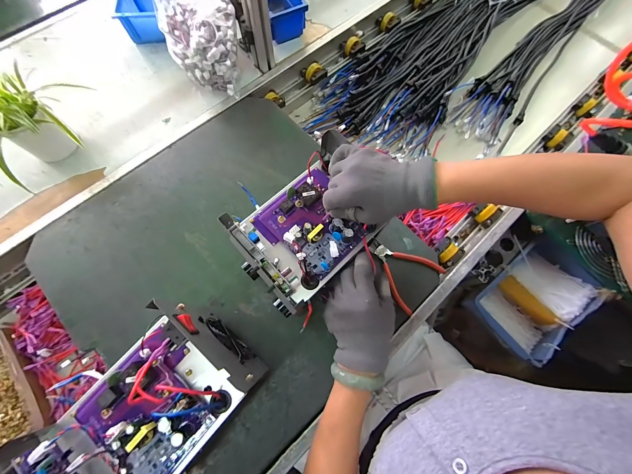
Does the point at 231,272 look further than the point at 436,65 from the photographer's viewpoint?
No

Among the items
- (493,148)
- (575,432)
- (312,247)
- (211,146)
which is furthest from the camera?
(493,148)

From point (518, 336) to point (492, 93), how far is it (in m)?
0.612

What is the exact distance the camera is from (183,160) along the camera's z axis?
589mm

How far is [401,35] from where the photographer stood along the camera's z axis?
2.528ft

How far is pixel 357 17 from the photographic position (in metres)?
0.741

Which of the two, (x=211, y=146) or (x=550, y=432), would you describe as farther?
(x=211, y=146)

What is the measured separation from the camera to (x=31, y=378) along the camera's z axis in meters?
0.509

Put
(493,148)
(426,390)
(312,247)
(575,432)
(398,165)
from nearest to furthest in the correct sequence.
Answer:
(575,432) < (398,165) < (312,247) < (426,390) < (493,148)

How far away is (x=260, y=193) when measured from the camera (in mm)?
548

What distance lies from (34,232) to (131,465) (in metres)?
0.491

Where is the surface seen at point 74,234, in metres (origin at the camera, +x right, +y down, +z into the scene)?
(-0.474, -0.006, 0.534)

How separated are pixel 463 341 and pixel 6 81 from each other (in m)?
1.582

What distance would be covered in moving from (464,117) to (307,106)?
423 mm

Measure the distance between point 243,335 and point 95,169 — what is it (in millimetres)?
477

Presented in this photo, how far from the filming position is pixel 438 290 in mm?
515

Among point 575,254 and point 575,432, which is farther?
point 575,254

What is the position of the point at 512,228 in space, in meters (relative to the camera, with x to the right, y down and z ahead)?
(0.431, -0.018, 0.596)

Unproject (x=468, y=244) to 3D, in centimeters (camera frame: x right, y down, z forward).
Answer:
(33.4, 1.6, 59.5)

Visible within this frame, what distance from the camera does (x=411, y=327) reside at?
0.493 m

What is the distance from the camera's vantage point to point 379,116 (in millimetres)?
715

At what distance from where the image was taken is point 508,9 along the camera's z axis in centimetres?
81.3

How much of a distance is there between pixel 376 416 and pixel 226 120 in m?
0.692
